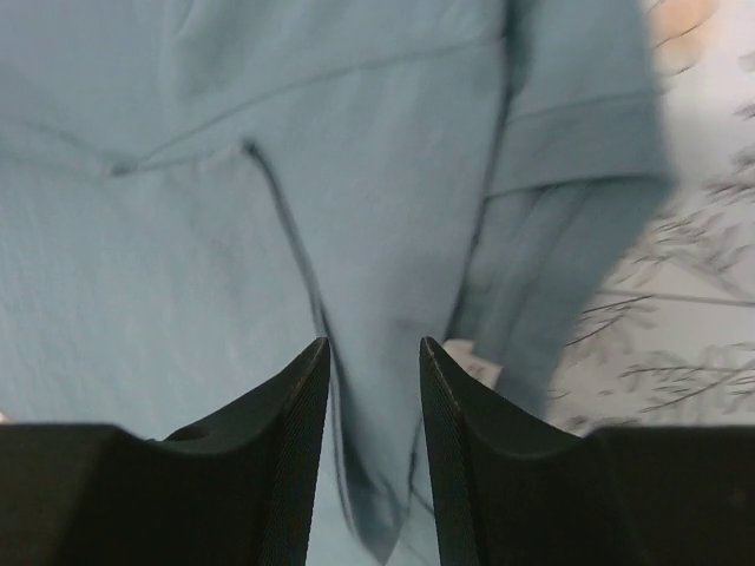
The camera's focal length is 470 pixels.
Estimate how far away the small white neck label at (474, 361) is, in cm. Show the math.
Real size ≈ 2.3 cm
Endpoints: (450, 340), (496, 380)
Size in the image = √((496 - 450)² + (380 - 340)²) = 61 px
Distance = focal length · real size / size in the image = 470 · 2.3 / 61 = 17.7 cm
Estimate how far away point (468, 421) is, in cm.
8.1
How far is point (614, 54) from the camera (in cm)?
12.7
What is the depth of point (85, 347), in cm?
36.0
